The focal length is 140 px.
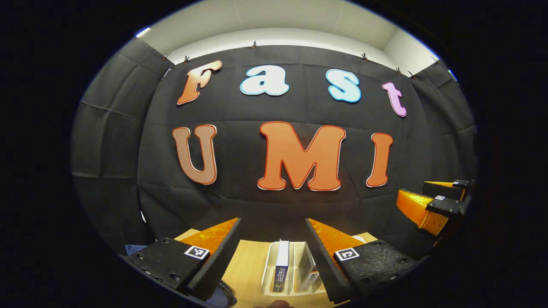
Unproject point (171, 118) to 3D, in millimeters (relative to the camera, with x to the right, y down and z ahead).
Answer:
(-577, -249, 593)

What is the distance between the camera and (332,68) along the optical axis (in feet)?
1.794

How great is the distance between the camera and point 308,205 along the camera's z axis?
2.010ft

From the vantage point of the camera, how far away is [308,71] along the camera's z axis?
559 mm

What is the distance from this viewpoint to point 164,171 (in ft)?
2.008

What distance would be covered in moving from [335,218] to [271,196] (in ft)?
1.154

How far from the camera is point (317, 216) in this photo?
60.7 cm

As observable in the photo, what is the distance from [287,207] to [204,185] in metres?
0.441

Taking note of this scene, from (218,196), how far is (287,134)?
1.564 feet

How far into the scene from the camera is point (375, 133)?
0.472 meters

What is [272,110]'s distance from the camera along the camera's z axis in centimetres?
57.1

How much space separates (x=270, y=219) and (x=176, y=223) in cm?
64.0

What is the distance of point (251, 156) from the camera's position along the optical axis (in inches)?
23.37

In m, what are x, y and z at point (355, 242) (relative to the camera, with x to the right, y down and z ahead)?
(0.068, 0.079, 0.076)

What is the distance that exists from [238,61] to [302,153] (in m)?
0.683

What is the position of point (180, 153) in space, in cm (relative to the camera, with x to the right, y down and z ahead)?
(-48.5, -2.1, 60.5)

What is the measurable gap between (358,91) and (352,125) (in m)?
0.216

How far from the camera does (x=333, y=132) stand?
53.4 cm
